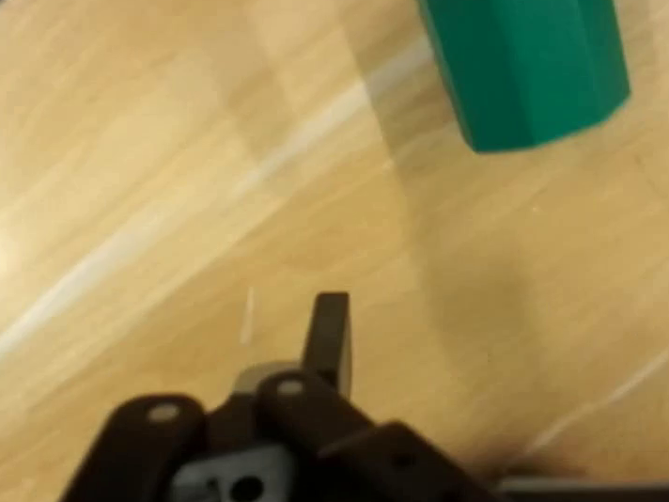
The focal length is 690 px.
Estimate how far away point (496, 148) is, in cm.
15.4
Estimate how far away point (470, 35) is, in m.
0.141
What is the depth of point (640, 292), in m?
0.205
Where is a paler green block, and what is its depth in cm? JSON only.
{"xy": [519, 15], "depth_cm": 13.3}
